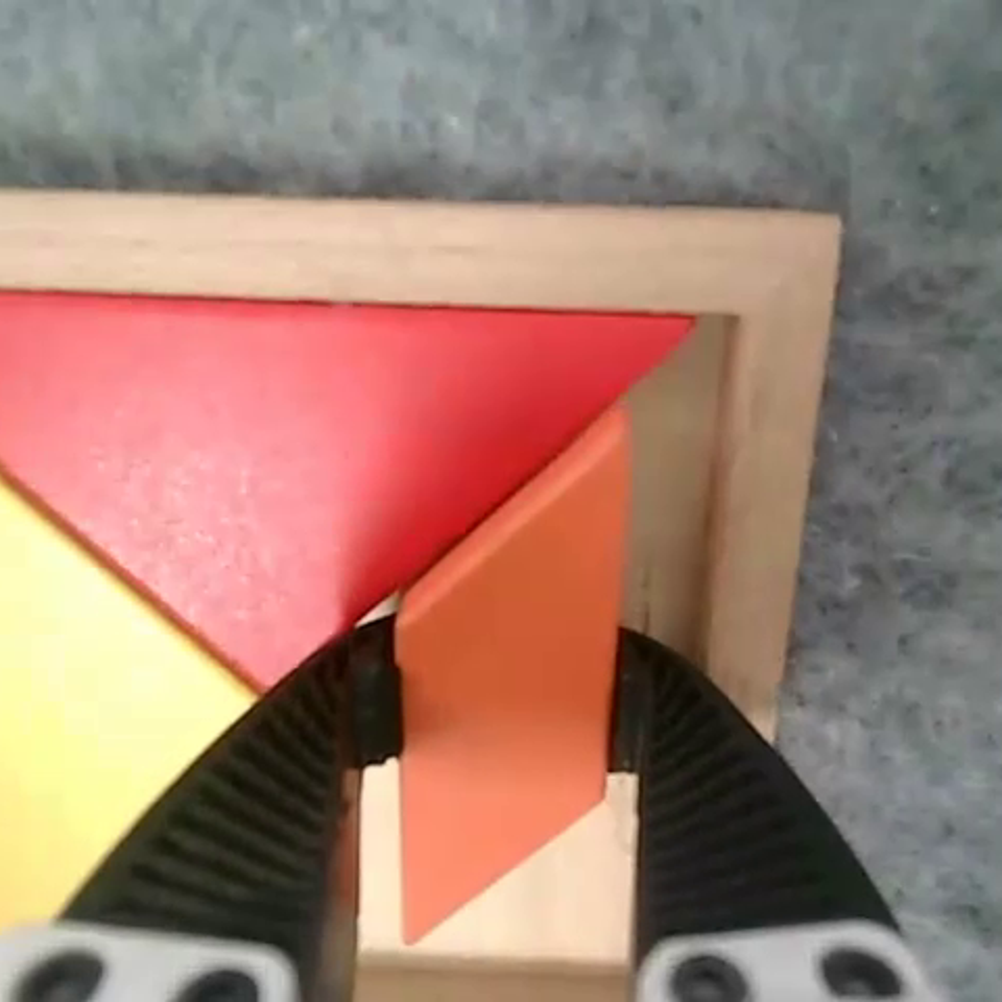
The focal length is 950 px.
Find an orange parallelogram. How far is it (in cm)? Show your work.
Position in the image: (508, 679)
Edge pixels: (398, 666), (613, 680)
Apparent span = √((613 − 398)² + (680 − 666)²) = 215 px
Physical span ≈ 2.6 cm
Distance from the camera = focal length × physical span / apparent span = 950 × 2.6 / 215 = 11.5 cm
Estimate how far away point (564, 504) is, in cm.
10.6
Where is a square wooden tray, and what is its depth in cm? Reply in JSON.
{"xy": [783, 416], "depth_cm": 10.7}
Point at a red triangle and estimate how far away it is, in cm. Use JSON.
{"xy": [241, 439], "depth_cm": 11.4}
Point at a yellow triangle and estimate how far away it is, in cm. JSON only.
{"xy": [13, 687], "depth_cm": 12.8}
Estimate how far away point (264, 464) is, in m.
0.115
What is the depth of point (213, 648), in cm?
12.5
